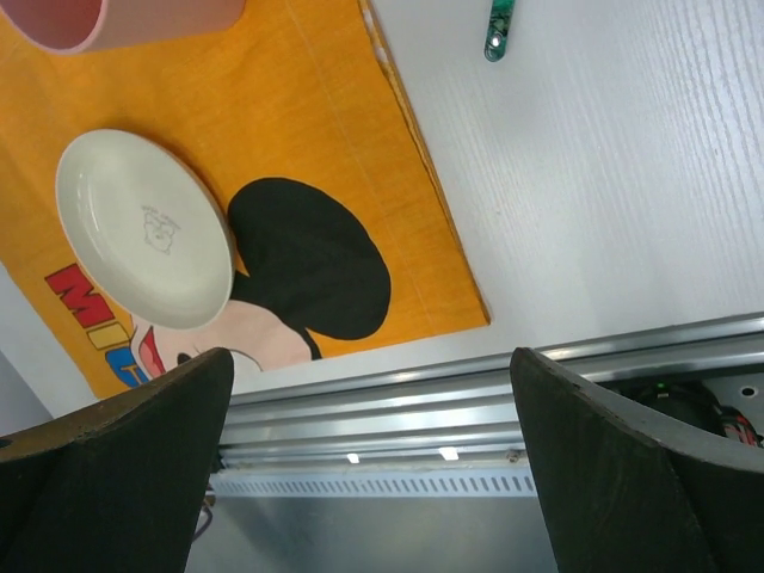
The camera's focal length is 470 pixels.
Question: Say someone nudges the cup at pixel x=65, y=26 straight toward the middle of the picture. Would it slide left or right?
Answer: right

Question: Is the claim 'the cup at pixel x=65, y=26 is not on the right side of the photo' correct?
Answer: yes

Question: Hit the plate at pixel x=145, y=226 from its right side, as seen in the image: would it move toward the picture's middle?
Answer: no

